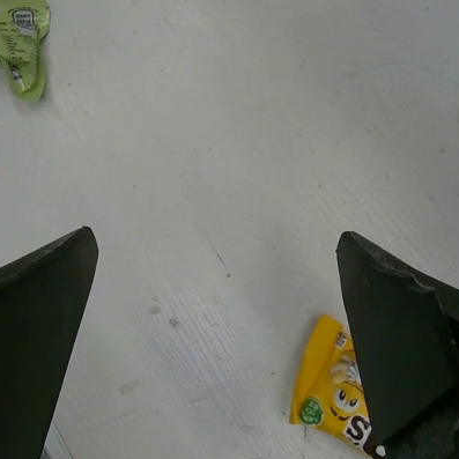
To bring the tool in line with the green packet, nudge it left.
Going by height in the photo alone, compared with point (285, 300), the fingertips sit higher.
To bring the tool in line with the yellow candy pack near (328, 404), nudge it right.
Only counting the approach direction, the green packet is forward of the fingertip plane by 21.7 cm.
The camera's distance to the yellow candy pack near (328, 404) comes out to 25.4 cm.
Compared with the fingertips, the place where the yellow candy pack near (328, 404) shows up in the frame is lower.
